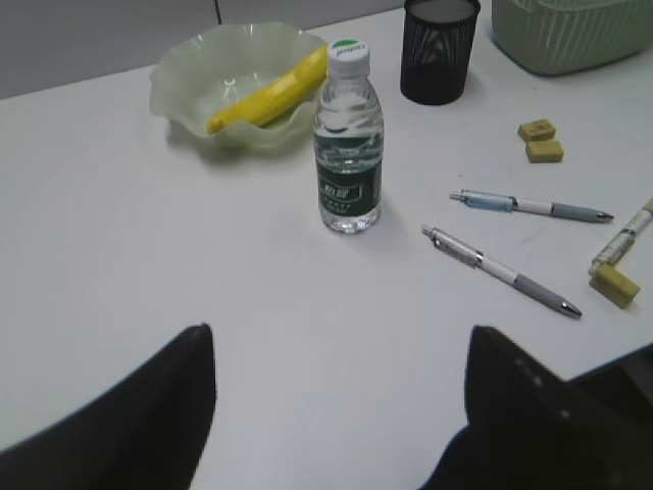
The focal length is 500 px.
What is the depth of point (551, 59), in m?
0.574
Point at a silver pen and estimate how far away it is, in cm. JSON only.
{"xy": [443, 240], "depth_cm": 44.4}
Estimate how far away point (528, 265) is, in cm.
43.1
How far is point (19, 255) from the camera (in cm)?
46.2
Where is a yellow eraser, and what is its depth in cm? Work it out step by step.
Pixel: (613, 285)
Edges: (605, 297), (622, 274)
Size in the image = sqrt((622 - 605)^2 + (297 - 274)^2) = 29 px
Physical size ≈ 2.2 cm
Depth = focal length * physical size / size in the image = 500 * 2.2 / 29 = 37.9 cm
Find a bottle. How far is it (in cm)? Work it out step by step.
Pixel: (350, 116)
Edges: (314, 136), (383, 136)
Size in the image = 383 - 314 = 69 px
Physical size ≈ 5.3 cm
Depth = focal length * physical size / size in the image = 500 * 5.3 / 69 = 38.4 cm
